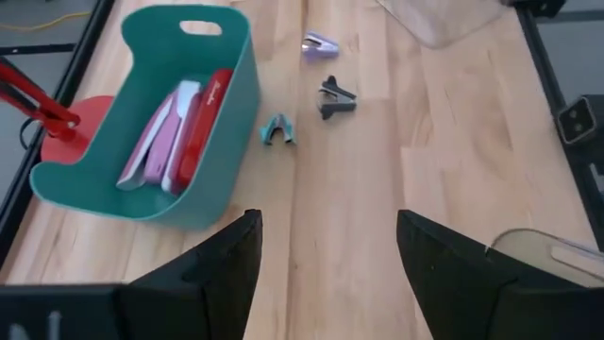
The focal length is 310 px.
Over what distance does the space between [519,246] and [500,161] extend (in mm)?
106

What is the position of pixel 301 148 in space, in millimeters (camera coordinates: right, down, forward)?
(-4, -33, 416)

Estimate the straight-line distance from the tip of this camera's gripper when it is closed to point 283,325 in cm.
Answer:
26.6

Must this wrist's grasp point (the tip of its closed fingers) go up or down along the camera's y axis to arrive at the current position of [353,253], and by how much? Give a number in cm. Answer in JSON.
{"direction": "down", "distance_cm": 7.4}

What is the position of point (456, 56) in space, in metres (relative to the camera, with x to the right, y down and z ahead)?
(0.226, -0.174, 0.452)

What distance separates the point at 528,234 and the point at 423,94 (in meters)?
0.218

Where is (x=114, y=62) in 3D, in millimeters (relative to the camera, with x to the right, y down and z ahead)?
(-335, -194, 534)

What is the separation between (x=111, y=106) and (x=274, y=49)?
0.255 meters

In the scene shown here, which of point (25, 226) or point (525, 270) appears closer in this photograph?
point (525, 270)

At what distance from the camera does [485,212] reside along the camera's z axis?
354 millimetres

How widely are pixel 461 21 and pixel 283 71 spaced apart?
0.291m

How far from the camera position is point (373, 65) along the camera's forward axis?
46.3cm

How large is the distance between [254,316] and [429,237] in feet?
0.997

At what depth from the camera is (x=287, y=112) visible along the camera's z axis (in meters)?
0.445

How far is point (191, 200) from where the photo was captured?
0.955ft

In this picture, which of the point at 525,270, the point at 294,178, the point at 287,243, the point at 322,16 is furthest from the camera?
the point at 322,16

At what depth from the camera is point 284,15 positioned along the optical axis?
531mm

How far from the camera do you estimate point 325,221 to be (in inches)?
14.61

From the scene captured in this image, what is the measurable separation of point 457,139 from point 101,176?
45.8 centimetres

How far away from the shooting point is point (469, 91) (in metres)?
0.425

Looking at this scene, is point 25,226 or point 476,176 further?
point 25,226

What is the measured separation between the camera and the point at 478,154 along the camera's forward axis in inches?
15.12

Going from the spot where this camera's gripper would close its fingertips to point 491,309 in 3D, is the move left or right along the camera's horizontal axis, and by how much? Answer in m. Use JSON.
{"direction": "right", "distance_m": 0.028}

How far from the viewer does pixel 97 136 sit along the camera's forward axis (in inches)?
14.73

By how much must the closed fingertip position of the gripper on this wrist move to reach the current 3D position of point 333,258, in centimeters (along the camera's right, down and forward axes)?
(2.3, 7.9, 24.3)

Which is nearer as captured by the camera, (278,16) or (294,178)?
(294,178)

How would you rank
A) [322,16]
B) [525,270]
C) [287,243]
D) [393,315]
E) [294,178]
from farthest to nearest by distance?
1. [322,16]
2. [294,178]
3. [287,243]
4. [393,315]
5. [525,270]
